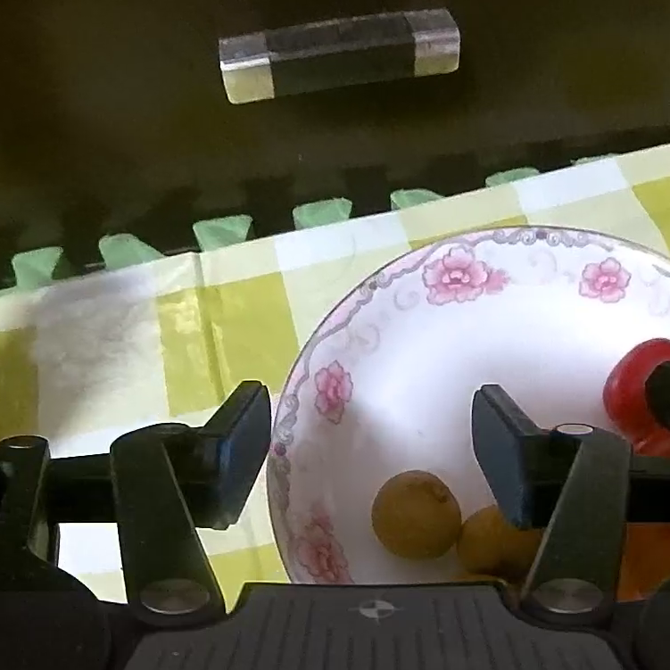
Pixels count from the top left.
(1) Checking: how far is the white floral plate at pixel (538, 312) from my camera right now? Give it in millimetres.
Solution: approximately 250 millimetres
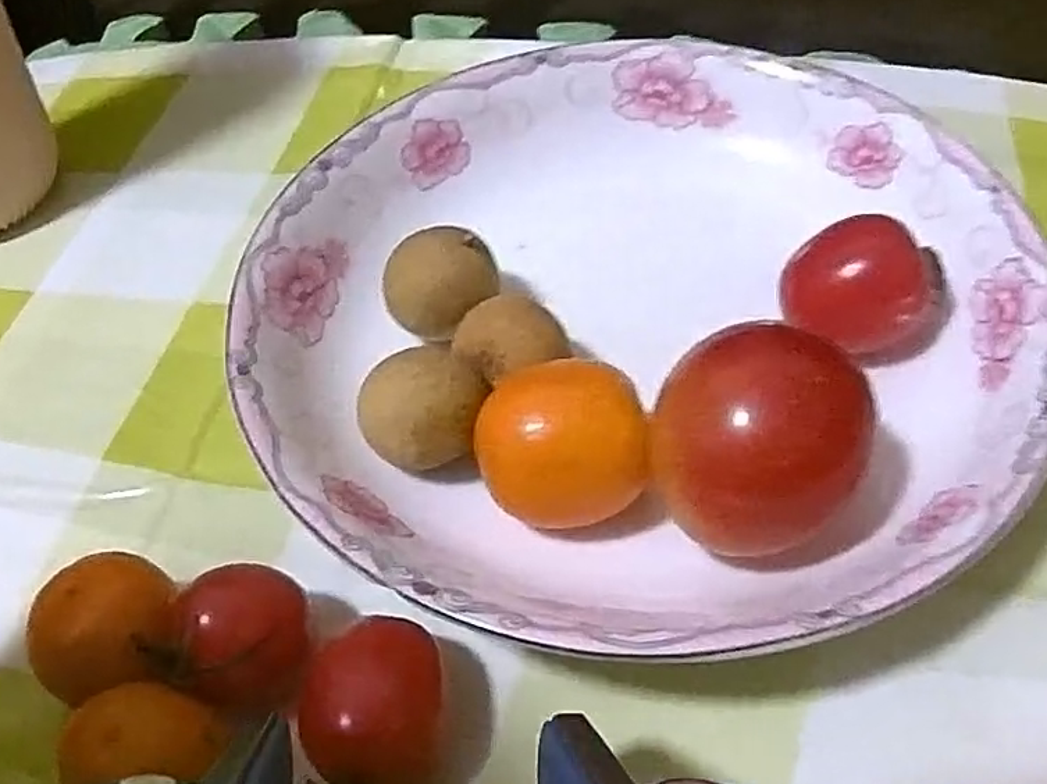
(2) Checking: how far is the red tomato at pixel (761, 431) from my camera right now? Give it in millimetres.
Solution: approximately 167 millimetres
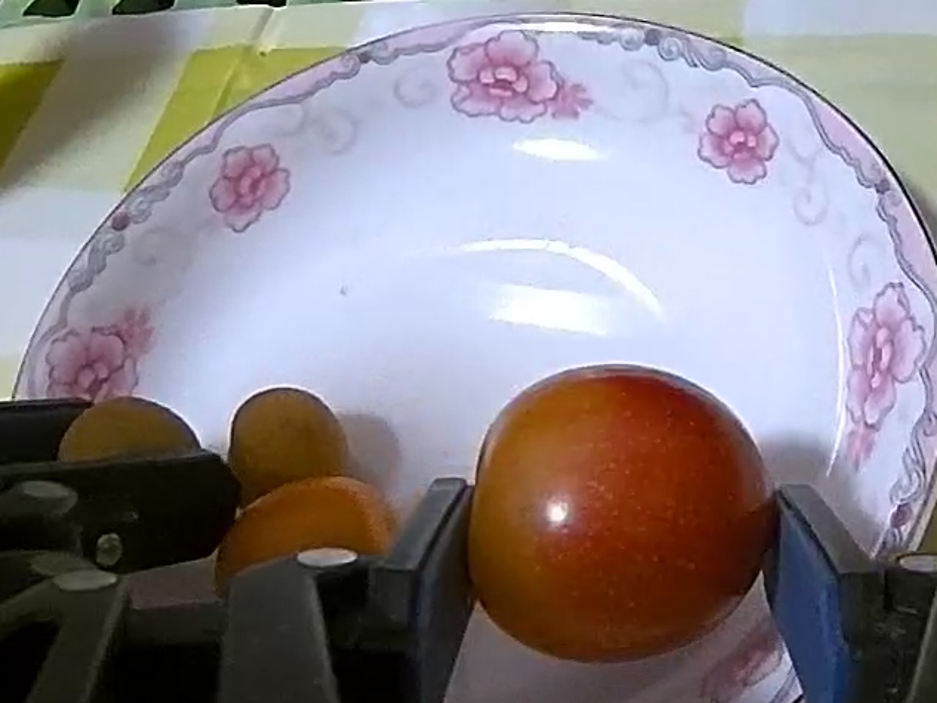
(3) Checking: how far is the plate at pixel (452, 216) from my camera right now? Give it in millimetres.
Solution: approximately 248 millimetres
